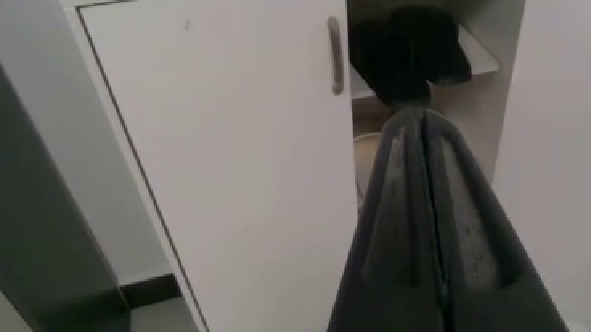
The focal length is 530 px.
hey which is further back, point (138, 303) or point (69, 64) Point (138, 303), by depth.
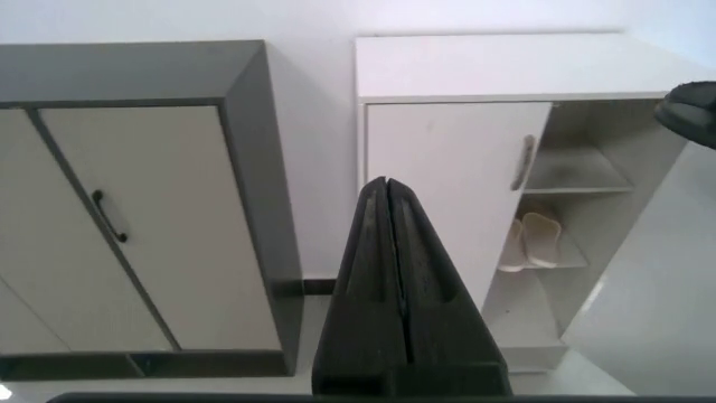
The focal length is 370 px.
hey which is further back, point (526, 204) or point (517, 109) Point (526, 204), by depth.
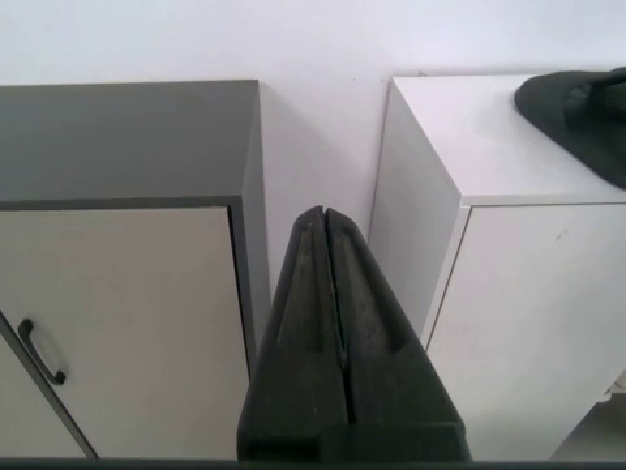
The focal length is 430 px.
hey which is further back, point (438, 290) or point (380, 20) Point (380, 20), by depth.
